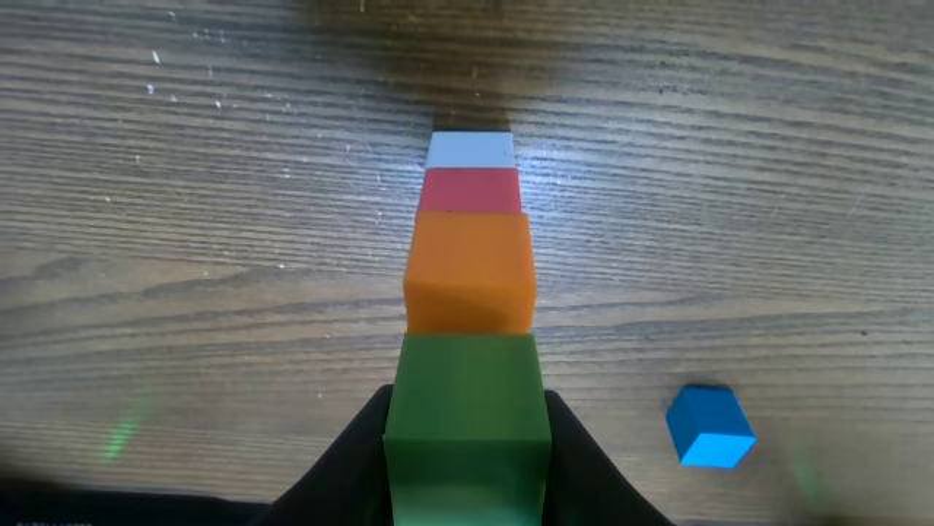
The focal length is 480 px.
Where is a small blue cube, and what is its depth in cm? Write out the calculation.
Location: (709, 425)
Endpoints: (696, 385), (724, 468)
Span in pixels = √((724 - 696)² + (468 - 385)²) = 88 px
True span ≈ 4.0 cm
Distance = focal length × true span / span in pixels = 480 × 4.0 / 88 = 21.8 cm
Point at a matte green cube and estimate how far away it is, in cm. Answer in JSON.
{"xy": [467, 387], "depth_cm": 8.3}
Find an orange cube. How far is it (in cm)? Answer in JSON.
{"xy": [469, 271], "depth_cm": 9.8}
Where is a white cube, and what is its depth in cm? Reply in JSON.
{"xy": [470, 149], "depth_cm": 14.1}
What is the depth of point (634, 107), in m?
0.15
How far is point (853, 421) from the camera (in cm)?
24.4
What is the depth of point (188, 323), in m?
0.21
